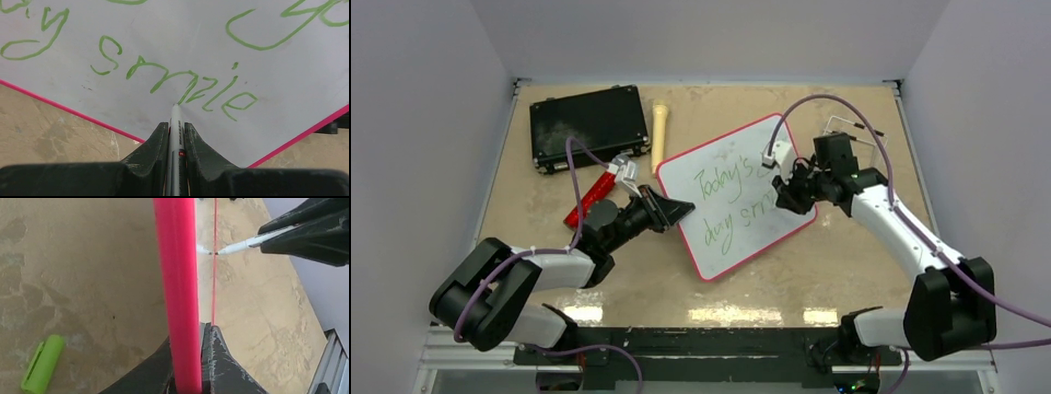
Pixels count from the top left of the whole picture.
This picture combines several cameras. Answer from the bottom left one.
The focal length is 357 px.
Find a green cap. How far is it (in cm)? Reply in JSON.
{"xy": [43, 366], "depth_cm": 22.6}
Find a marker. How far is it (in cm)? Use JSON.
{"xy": [239, 244], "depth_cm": 33.2}
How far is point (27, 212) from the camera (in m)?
0.265
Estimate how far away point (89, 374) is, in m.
0.258
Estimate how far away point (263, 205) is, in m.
0.715
